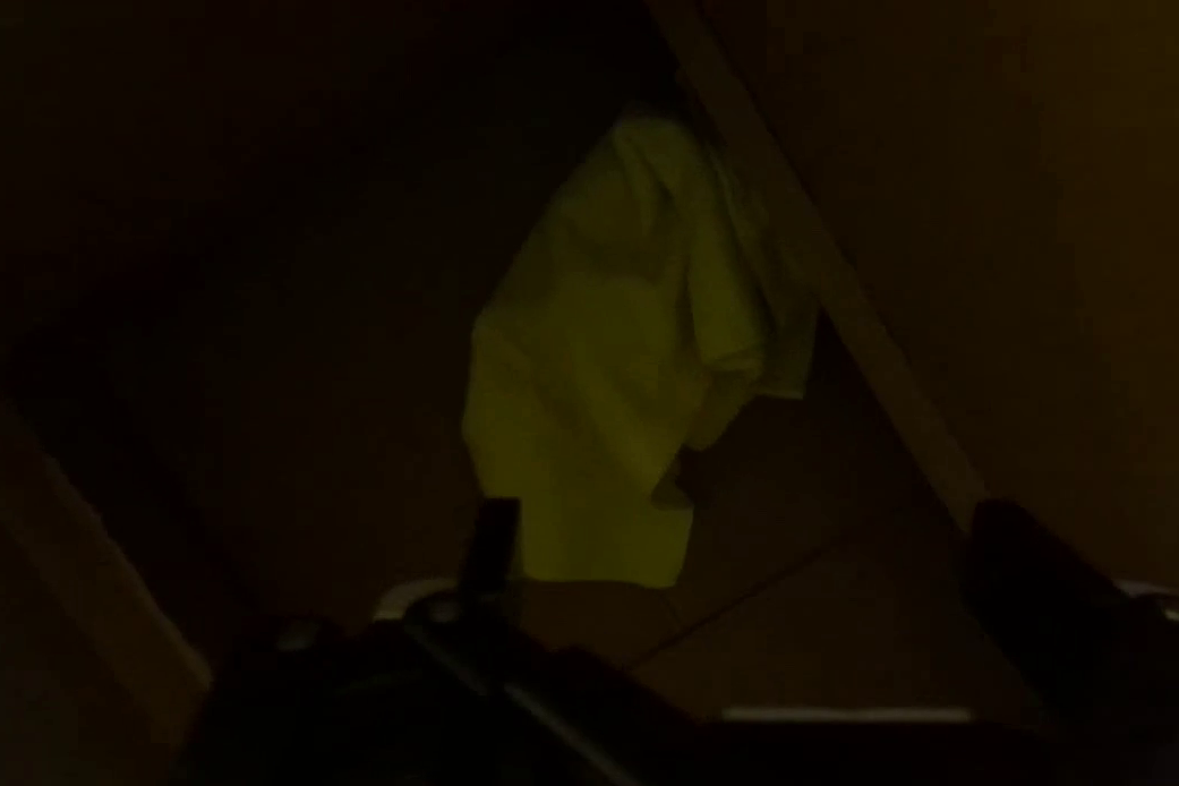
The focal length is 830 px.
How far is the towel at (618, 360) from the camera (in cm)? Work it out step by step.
Actual size ≈ 12.1 cm
Edge pixels: (501, 281), (723, 431)
Apparent size = √((723 − 501)² + (431 − 281)²) = 268 px
Distance = focal length × actual size / apparent size = 830 × 12.1 / 268 = 37.5 cm
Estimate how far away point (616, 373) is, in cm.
35.8
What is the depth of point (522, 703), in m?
0.089
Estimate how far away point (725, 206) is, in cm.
33.4
